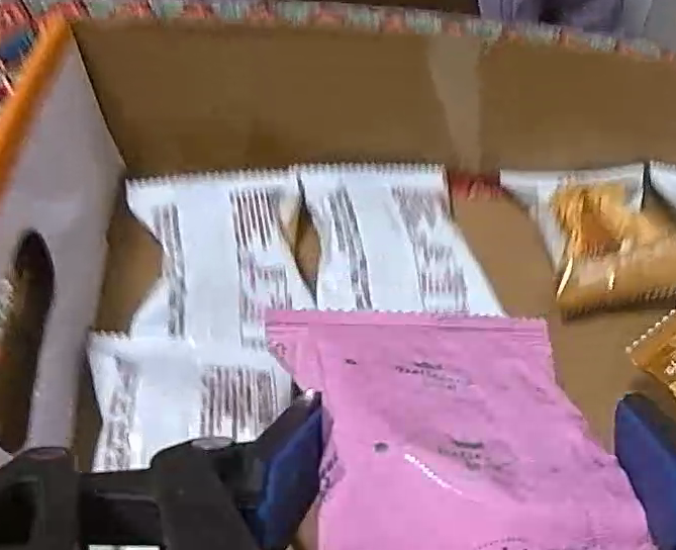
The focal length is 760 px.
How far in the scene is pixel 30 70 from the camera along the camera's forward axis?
209 millimetres

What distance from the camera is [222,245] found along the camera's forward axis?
24.0 cm

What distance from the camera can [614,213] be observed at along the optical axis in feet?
0.840

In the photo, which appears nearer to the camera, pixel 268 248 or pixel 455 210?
pixel 268 248

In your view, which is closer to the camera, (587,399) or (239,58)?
(587,399)

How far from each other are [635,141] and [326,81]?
13.0 cm

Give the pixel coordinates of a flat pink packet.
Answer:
(467,418)

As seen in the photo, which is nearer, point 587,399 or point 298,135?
point 587,399

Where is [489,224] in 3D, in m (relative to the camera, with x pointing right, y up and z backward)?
(0.057, 0.019, -0.281)

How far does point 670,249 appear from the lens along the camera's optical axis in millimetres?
252

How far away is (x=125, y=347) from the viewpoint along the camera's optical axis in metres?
0.215

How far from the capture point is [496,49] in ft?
0.858

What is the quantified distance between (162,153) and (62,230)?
0.069m

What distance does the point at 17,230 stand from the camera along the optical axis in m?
0.190

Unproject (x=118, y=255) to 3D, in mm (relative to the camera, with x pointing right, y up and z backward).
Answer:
(-75, 6, -251)

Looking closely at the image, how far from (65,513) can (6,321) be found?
111mm

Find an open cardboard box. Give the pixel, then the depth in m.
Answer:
[384,95], 0.271 m

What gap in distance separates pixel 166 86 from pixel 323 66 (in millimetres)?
57

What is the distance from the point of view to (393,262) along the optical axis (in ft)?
0.813
